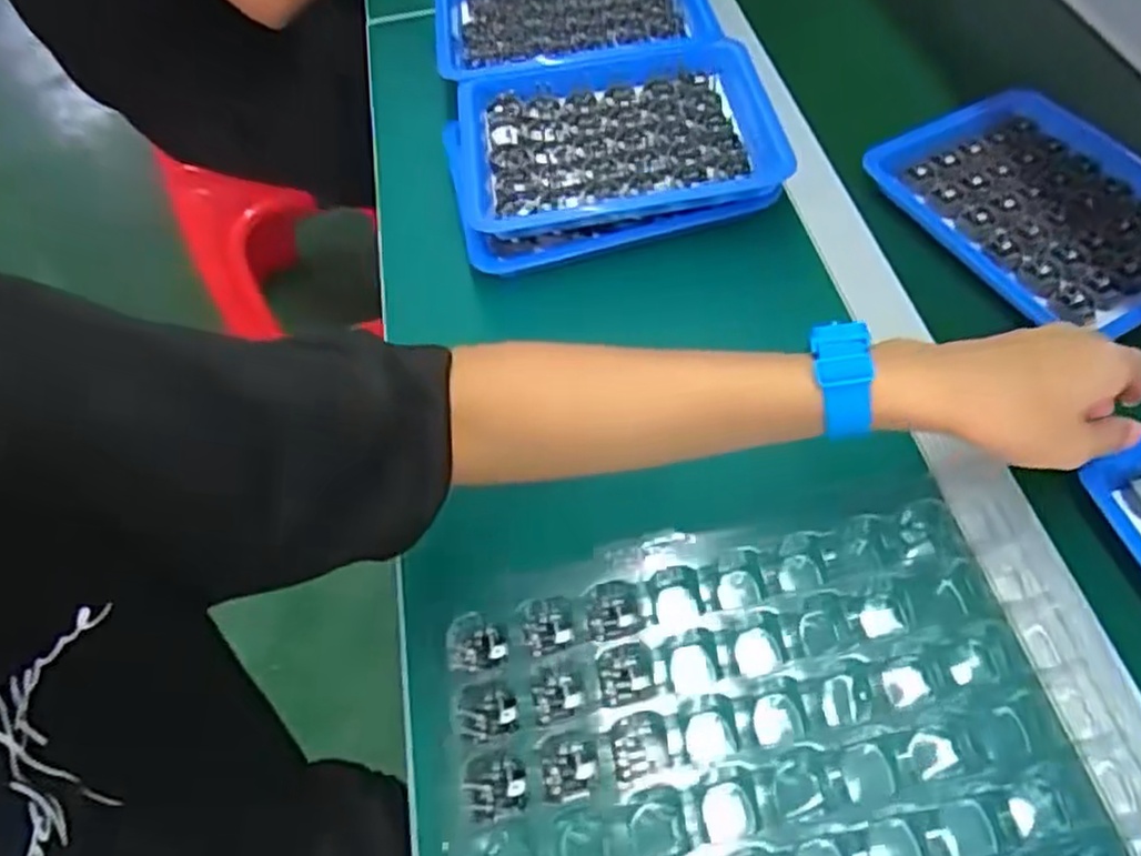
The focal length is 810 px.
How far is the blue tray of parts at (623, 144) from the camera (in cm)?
57.5
